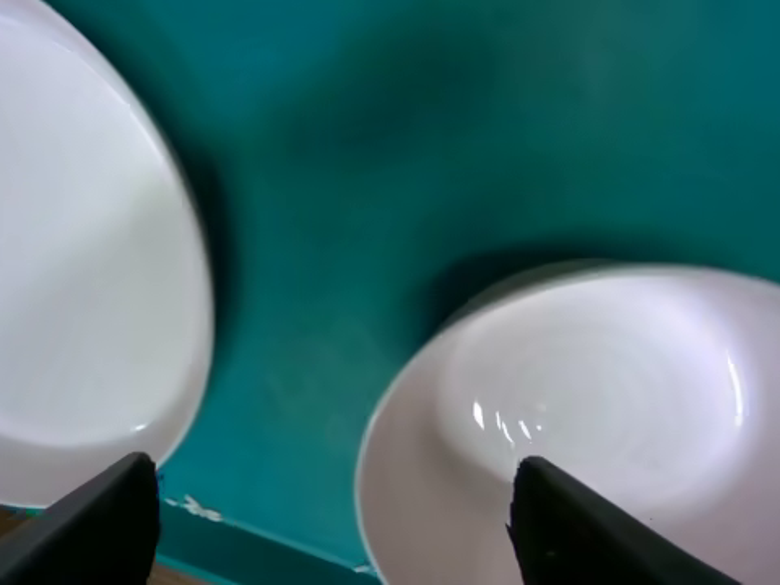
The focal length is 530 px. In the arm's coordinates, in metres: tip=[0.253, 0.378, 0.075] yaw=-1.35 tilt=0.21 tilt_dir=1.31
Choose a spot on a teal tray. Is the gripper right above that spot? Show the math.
Teal tray: at (355, 163)
Spot straight below the gripper: (379, 324)
Offset right in the picture ≈ -0.008 m
Offset up in the picture ≈ 0.049 m
Picture right, in the arm's axes = (cos(yaw), sin(yaw)) = (cos(-1.35), sin(-1.35)) = (0.219, -0.976)
Picture up, in the arm's axes = (-sin(yaw), cos(yaw)) = (0.976, 0.219)
Move = offset right × picture right + offset up × picture up = -0.008 × (0.219, -0.976) + 0.049 × (0.976, 0.219) = (0.046, 0.019) m
Target = tip + move = (0.253, 0.378) + (0.046, 0.019) = (0.299, 0.397) m
Distance to move = √(0.046² + 0.019²) = 0.050 m
Lined up (within 0.02 m)? 0.050 ≥ 0.02, so no
